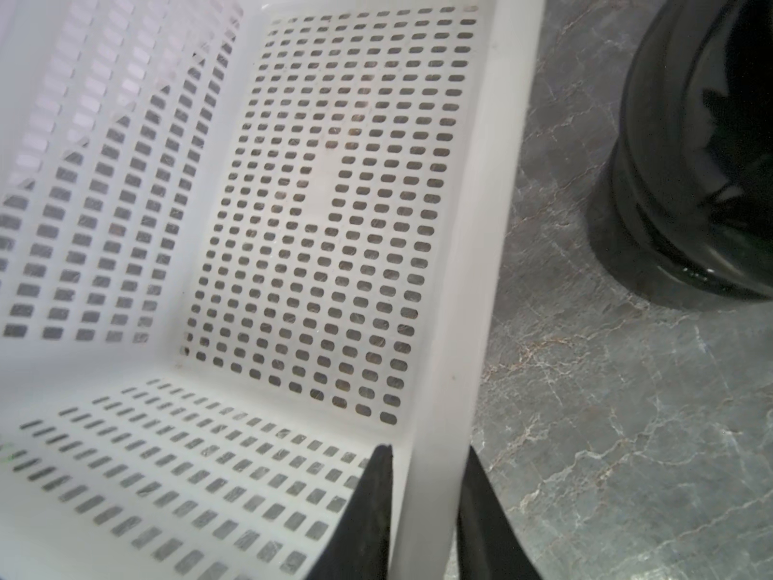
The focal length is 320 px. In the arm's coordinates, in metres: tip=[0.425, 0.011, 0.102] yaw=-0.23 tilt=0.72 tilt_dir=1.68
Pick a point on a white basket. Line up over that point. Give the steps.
White basket: at (235, 176)
Going straight down, the gripper lands at: (421, 467)
Offset right in the image ≈ -0.155 m
Offset up in the image ≈ 0.143 m
Image right, in the arm's axes = (cos(yaw), sin(yaw)) = (cos(-0.23), sin(-0.23)) = (0.974, -0.228)
Image up, in the arm's axes = (-sin(yaw), cos(yaw)) = (0.228, 0.974)
Move = offset right × image right + offset up × image up = -0.155 × (0.974, -0.228) + 0.143 × (0.228, 0.974) = (-0.118, 0.175) m
Goal = tip + move = (0.425, 0.011) + (-0.118, 0.175) = (0.307, 0.186) m
Length of the move = √((-0.118)² + 0.175²) = 0.211 m
Lined up already (within 0.02 m)? 0.211 ≥ 0.02, so no
